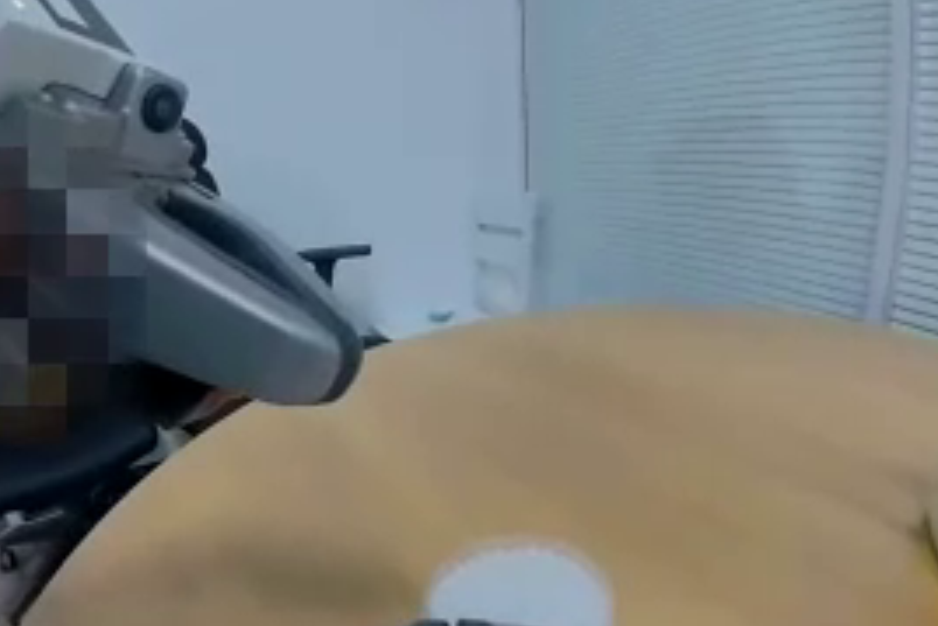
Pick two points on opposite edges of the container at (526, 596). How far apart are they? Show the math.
Physical size ≈ 5.5 cm
Opposite edges: (439, 574), (612, 599)
Size in the image = √((612 − 439)² + (599 − 574)²) = 175 px
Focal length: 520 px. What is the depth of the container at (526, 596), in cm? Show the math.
Distance from the camera = focal length × physical size / size in the image = 520 × 5.5 / 175 = 16.3 cm
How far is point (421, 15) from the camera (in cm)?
157.3
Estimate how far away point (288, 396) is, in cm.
14.1
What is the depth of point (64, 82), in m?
0.13
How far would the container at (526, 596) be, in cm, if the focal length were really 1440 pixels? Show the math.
Distance from the camera = focal length × physical size / size in the image = 1440 × 5.5 / 175 = 45.3 cm
